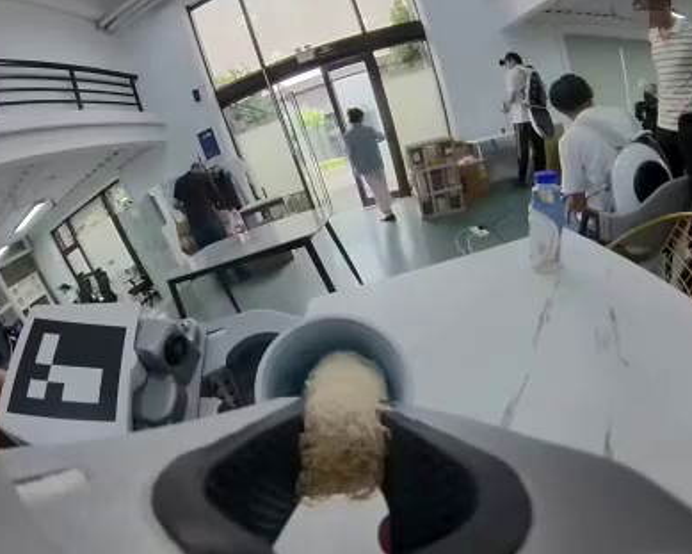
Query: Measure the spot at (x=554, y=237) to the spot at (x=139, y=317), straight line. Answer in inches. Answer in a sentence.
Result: A straight line from the spot at (x=554, y=237) to the spot at (x=139, y=317) would be 23.5 in long.
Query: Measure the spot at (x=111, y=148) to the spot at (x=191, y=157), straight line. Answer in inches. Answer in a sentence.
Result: A straight line from the spot at (x=111, y=148) to the spot at (x=191, y=157) would be 54.7 in long.
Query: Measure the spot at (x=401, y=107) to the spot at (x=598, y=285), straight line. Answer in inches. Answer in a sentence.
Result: A straight line from the spot at (x=401, y=107) to the spot at (x=598, y=285) would be 177.4 in long.
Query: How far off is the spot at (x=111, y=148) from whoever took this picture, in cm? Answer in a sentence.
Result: Relative to the camera, the spot at (x=111, y=148) sits at a depth of 334.1 cm.
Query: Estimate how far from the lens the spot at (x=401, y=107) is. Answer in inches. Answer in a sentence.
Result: The camera sees the spot at (x=401, y=107) at a depth of 153.6 in.
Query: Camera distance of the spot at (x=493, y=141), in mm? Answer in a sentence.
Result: In this image, the depth of the spot at (x=493, y=141) is roughly 3458 mm.
